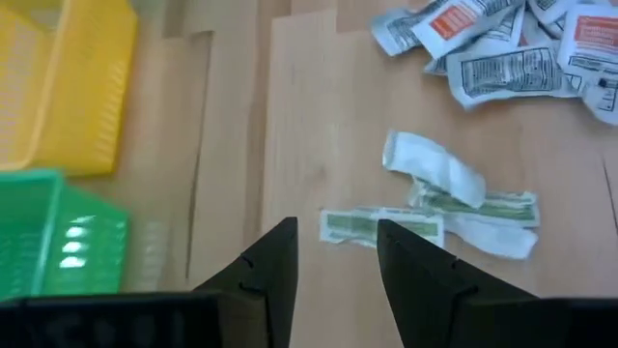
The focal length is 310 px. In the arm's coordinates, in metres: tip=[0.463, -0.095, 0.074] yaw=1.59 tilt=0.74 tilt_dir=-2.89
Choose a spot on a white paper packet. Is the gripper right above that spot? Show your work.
White paper packet: at (519, 72)
Where the gripper would land: (354, 251)
Error right in the picture: about 0.087 m
Error up in the picture: about 0.080 m
Picture right, in the arm's axes = (cos(yaw), sin(yaw)) = (cos(1.59), sin(1.59)) = (-0.019, 1.000)
Picture up, in the arm's axes = (-sin(yaw), cos(yaw)) = (-1.000, -0.019)
Move = error right * picture right + error up * picture up = 0.087 * (-0.019, 1.000) + 0.080 * (-1.000, -0.019) = (-0.082, 0.085) m
Goal = tip + move = (0.463, -0.095) + (-0.082, 0.085) = (0.381, -0.010) m
Length of the move = sqrt((-0.082)^2 + 0.085^2) = 0.118 m
Lined up (within 0.02 m)? 0.118 >= 0.02, so no
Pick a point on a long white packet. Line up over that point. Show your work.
Long white packet: at (415, 156)
Where the gripper would land: (354, 251)
Error right in the picture: about 0.034 m
Error up in the picture: about 0.044 m
Picture right, in the arm's axes = (cos(yaw), sin(yaw)) = (cos(1.59), sin(1.59)) = (-0.019, 1.000)
Picture up, in the arm's axes = (-sin(yaw), cos(yaw)) = (-1.000, -0.019)
Move = error right * picture right + error up * picture up = 0.034 * (-0.019, 1.000) + 0.044 * (-1.000, -0.019) = (-0.045, 0.033) m
Goal = tip + move = (0.463, -0.095) + (-0.045, 0.033) = (0.418, -0.062) m
Length of the move = sqrt((-0.045)^2 + 0.033^2) = 0.056 m
Already lined up (within 0.02 m)? 0.056 >= 0.02, so no
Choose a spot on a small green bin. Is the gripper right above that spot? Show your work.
Small green bin: at (63, 228)
Where the gripper would land: (354, 251)
Error right in the picture: about -0.129 m
Error up in the picture: about 0.008 m
Picture right, in the arm's axes = (cos(yaw), sin(yaw)) = (cos(1.59), sin(1.59)) = (-0.019, 1.000)
Picture up, in the arm's axes = (-sin(yaw), cos(yaw)) = (-1.000, -0.019)
Move = error right * picture right + error up * picture up = -0.129 * (-0.019, 1.000) + 0.008 * (-1.000, -0.019) = (-0.006, -0.129) m
Goal = tip + move = (0.463, -0.095) + (-0.006, -0.129) = (0.457, -0.224) m
Length of the move = sqrt((-0.006)^2 + (-0.129)^2) = 0.129 m
Lined up (within 0.02 m)? 0.129 >= 0.02, so no
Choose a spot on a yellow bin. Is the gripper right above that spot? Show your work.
Yellow bin: at (68, 38)
Where the gripper would land: (354, 251)
Error right in the picture: about -0.146 m
Error up in the picture: about 0.112 m
Picture right, in the arm's axes = (cos(yaw), sin(yaw)) = (cos(1.59), sin(1.59)) = (-0.019, 1.000)
Picture up, in the arm's axes = (-sin(yaw), cos(yaw)) = (-1.000, -0.019)
Move = error right * picture right + error up * picture up = -0.146 * (-0.019, 1.000) + 0.112 * (-1.000, -0.019) = (-0.109, -0.148) m
Goal = tip + move = (0.463, -0.095) + (-0.109, -0.148) = (0.354, -0.243) m
Length of the move = sqrt((-0.109)^2 + (-0.148)^2) = 0.184 m
Lined up (within 0.02 m)? 0.184 >= 0.02, so no
